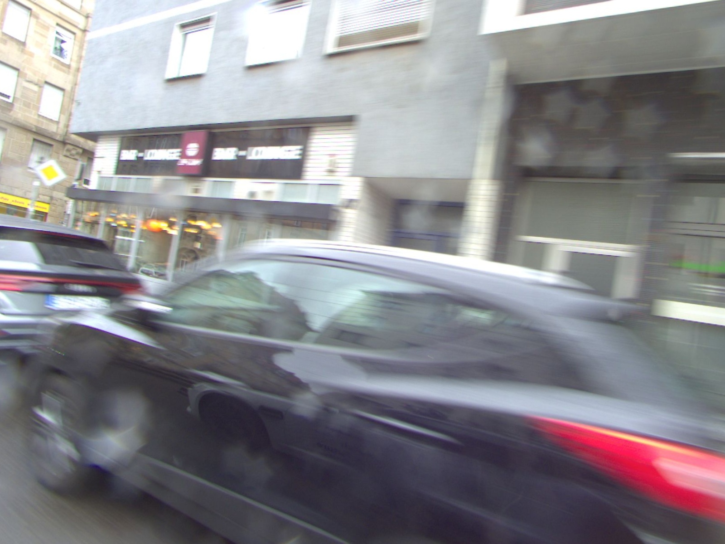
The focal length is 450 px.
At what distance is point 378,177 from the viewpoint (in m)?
7.51

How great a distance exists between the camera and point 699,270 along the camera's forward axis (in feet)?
18.3

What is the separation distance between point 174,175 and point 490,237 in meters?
7.98

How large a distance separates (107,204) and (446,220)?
903 centimetres

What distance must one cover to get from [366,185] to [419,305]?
6.39 m

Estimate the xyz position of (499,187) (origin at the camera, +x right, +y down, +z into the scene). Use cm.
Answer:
(203, -119, 655)

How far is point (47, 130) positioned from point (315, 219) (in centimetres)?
2567

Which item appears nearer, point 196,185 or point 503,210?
point 503,210

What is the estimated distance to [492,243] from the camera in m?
6.55

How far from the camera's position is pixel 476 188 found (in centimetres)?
651

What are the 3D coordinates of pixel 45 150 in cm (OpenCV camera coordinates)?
(-1809, -665, 2638)

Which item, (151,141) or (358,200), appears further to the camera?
(151,141)

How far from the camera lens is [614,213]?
6.19 meters

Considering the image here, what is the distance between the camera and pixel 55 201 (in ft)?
88.5

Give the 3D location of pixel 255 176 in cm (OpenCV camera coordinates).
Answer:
(-221, -191, 943)

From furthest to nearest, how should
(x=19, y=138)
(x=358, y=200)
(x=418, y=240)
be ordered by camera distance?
1. (x=19, y=138)
2. (x=418, y=240)
3. (x=358, y=200)

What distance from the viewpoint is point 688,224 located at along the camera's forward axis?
22.5ft

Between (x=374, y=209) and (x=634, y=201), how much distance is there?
13.4ft

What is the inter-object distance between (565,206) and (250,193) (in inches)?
241

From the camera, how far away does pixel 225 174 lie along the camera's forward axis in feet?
33.0

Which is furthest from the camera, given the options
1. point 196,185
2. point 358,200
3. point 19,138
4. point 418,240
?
point 19,138

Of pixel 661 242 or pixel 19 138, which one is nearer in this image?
pixel 661 242

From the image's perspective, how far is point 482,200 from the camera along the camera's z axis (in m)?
6.34
